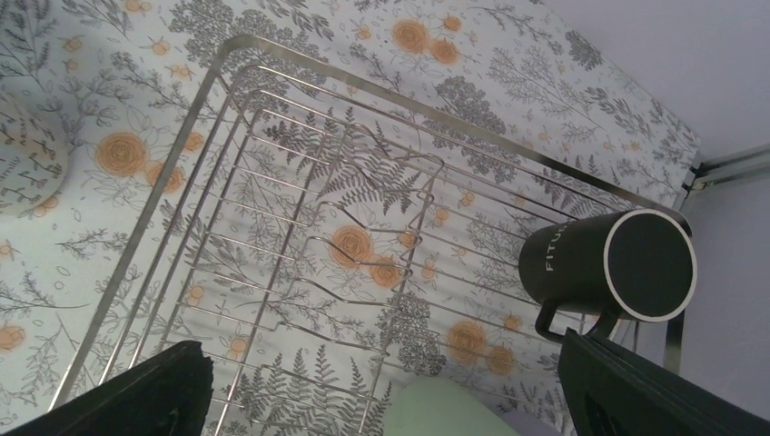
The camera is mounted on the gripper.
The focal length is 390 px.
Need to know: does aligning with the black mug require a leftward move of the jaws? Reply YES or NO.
NO
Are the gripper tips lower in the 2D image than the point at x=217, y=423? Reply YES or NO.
NO
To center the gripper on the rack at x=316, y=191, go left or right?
left
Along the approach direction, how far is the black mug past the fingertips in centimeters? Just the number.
16.5
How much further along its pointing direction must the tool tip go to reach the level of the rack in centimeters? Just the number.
27.3
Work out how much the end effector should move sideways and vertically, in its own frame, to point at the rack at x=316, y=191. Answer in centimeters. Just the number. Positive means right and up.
(-7.6, -6.1)
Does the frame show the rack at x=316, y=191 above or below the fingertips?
above
